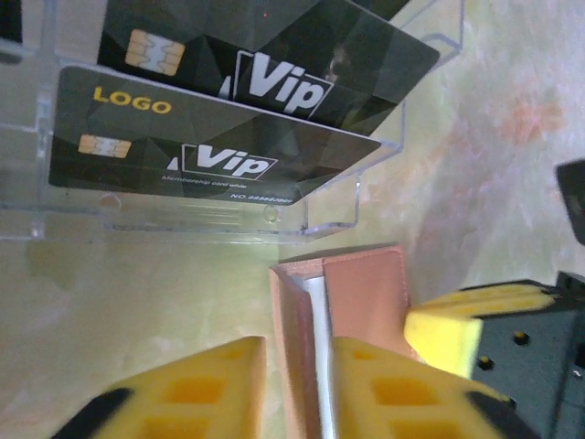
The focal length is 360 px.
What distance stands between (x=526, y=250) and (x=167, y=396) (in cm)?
31.2

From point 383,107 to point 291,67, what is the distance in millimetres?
38

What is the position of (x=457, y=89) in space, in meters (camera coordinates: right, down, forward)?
(0.114, -0.090, 0.247)

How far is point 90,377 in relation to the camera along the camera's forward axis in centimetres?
10.9

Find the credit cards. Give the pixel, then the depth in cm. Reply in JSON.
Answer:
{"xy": [218, 155], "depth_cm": 10.3}

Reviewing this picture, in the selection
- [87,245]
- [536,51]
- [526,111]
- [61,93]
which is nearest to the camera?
[61,93]

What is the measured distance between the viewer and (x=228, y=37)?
3.17 inches

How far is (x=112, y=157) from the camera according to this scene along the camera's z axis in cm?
9.4

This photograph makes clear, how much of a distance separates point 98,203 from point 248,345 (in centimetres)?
7.0

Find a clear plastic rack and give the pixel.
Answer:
(329,224)

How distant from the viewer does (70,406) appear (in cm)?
10.5

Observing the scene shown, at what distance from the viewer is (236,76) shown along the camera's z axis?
0.089m

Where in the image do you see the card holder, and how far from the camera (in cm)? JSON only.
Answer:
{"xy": [366, 288], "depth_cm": 17.2}

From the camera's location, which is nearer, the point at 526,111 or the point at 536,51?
the point at 526,111

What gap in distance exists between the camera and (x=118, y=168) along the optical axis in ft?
0.326

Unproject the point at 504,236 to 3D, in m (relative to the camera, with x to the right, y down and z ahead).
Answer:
(0.160, 0.013, 0.270)

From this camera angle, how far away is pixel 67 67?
0.213 ft

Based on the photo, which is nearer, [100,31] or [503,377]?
[100,31]

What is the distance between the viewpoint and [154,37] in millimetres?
76

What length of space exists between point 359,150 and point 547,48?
0.363 meters
